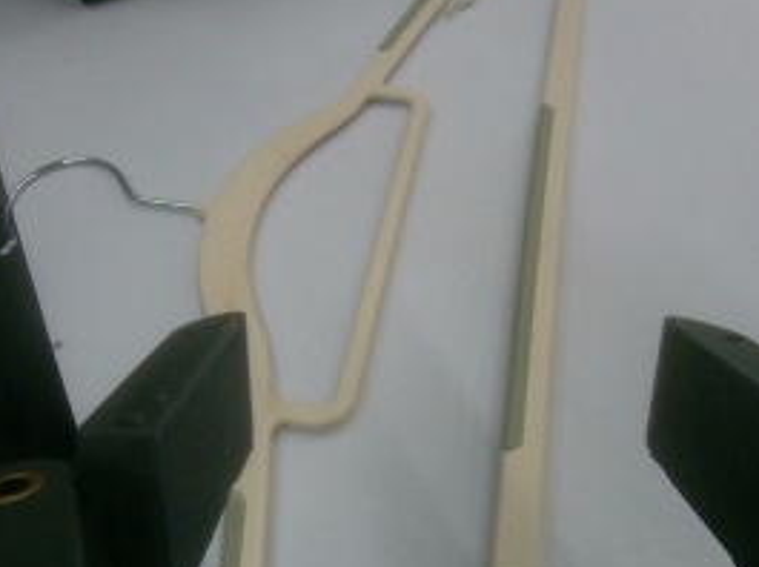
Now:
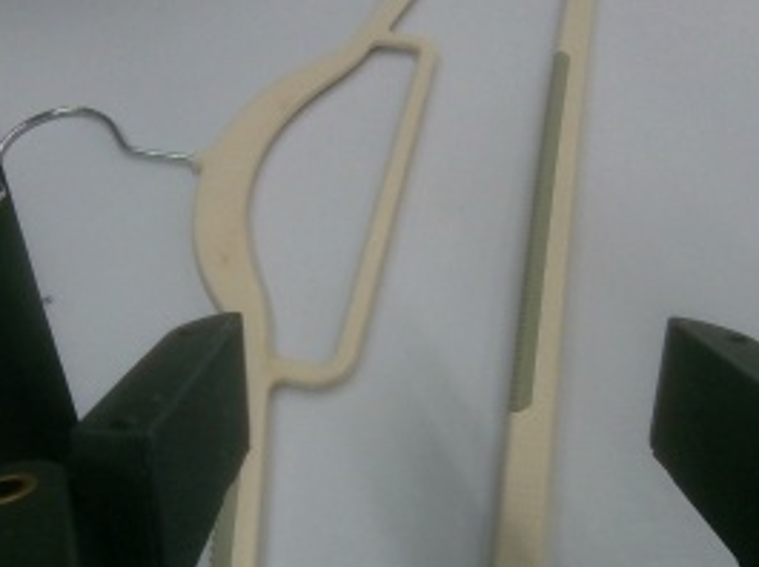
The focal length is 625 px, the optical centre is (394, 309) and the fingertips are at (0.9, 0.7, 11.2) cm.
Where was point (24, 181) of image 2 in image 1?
[34, 229]
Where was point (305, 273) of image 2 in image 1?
[305, 317]
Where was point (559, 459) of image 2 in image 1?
[551, 497]
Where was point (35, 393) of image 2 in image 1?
[41, 435]
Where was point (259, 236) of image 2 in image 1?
[261, 282]
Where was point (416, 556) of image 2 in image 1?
out of view
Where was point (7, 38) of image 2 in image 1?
[16, 89]
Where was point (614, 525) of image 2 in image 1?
[604, 560]
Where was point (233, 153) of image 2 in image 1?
[235, 201]
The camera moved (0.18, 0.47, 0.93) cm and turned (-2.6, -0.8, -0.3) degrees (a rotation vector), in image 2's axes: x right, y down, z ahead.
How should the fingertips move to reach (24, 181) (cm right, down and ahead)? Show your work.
In image 1: (34, 229)
Lens distortion: small
Corrected for the turn = (34, 229) rotated by (2.6, 0.8, 0.3) degrees = (44, 199)
Disparity in x = 44 − 24 = 20 px
Pixels from centre = 44 − 394 = -350 px
Depth = (focal length × move right − pixels from centre × move ahead) ÷ disparity = (625 × 0.18 − (-350) × 0.93) ÷ 20 = (112.5 − (-325.5)) ÷ 20 = 438 ÷ 20 = 21.9 cm
Right of the camera = (x − centre x) × depth ÷ focal length = (24 − 394) × 21.9 ÷ 625 = -13.0 cm
Down from the camera = (y − centre y) × depth ÷ focal length = (181 − 309) × 21.9 ÷ 625 = -4.5 cm
From the fingertips = (right, down, depth) − fingertips = (-13.0, -4.5, 21.9) − (0.9, 0.7, 11.2) = (-13.9, -5.2, 10.7) cm
If I closed now, would that point be between the fingertips? no
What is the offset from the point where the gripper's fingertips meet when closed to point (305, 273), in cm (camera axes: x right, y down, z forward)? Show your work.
In image 1: (305, 317)
Lens distortion: small
Corrected for the turn = (305, 317) rotated by (2.6, 0.8, 0.3) degrees = (314, 288)
Disparity in y = 288 − 273 = 15 px
Pixels from centre = 288 − 309 = -21 px
Depth = (focal length × move down − pixels from centre × move ahead) ÷ disparity = (625 × 0.47 − (-21) × 0.93) ÷ 15 = (293.75 − (-19.53)) ÷ 15 = 313.28 ÷ 15 = 20.9 cm
Right of the camera = (x − centre x) × depth ÷ focal length = (305 − 394) × 20.9 ÷ 625 = -3.0 cm
Down from the camera = (y − centre y) × depth ÷ focal length = (273 − 309) × 20.9 ÷ 625 = -1.2 cm
From the fingertips = (right, down, depth) − fingertips = (-3.0, -1.2, 20.9) − (0.9, 0.7, 11.2) = (-3.9, -1.9, 9.7) cm
If I closed now, would that point be between the fingertips? no
